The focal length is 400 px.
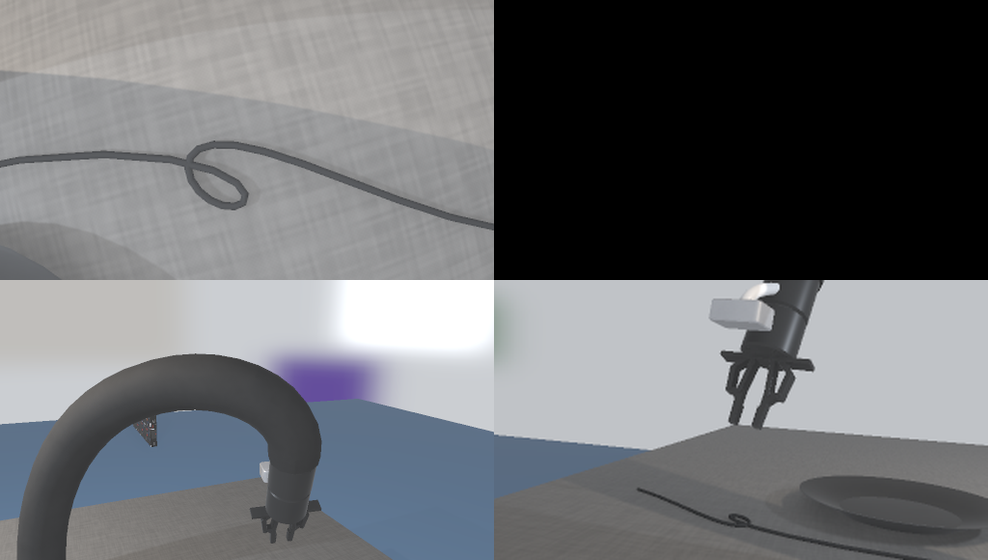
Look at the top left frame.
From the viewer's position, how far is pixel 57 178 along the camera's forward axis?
0.208 m

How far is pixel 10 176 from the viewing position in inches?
8.20

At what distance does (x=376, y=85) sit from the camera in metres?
0.215

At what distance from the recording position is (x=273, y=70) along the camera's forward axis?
0.215 meters

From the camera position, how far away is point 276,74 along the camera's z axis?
215mm

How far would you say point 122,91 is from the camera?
0.701ft
